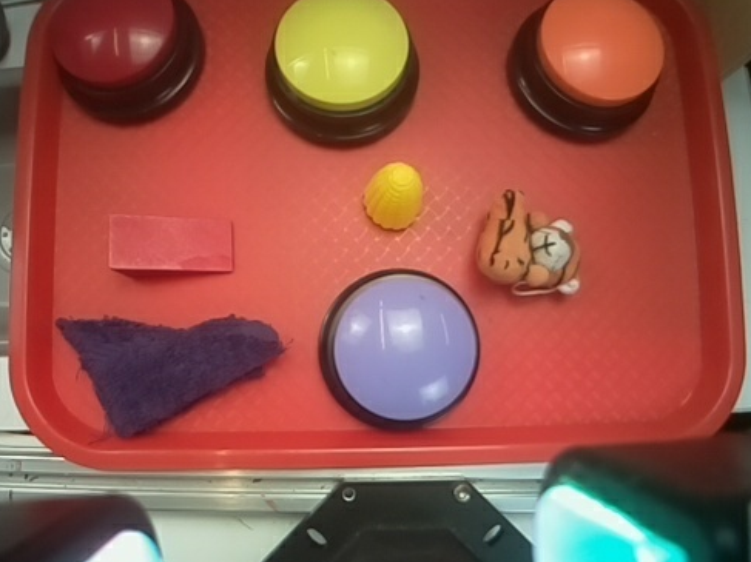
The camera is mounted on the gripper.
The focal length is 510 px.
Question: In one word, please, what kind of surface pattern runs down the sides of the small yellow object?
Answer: Ridges

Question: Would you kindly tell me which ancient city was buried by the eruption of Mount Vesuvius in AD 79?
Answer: Pompeii was buried by that eruption, along with nearby towns such as Herculaneum.

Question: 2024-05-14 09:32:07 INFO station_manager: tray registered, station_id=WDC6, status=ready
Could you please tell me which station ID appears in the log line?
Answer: The station ID is WDC6.

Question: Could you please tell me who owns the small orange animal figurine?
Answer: I'm sorry, but the photo can't show who owns the figurine.

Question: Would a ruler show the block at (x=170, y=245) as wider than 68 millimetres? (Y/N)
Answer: N

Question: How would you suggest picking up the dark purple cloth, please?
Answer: Pinch a raised fold gently, then lift.

